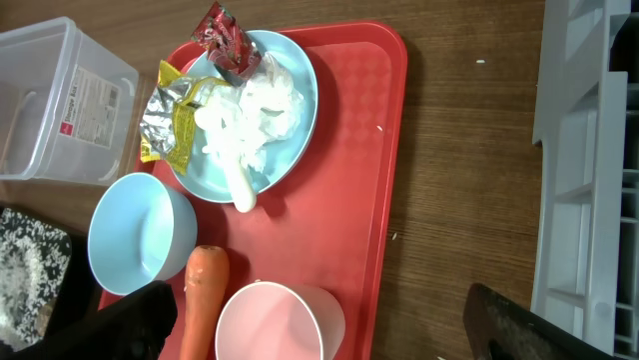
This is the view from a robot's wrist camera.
Is the closest approach of the TCP's axis to the red tray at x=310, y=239 within 44 mm? no
Please identify which of the orange carrot and the glossy round plate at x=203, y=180 is closest to the gripper fingertips. orange carrot
Along the line the hand is pointing, how far ahead of the fingertips does the red tray lie? Measure in millimetres. No need to be exact. 171
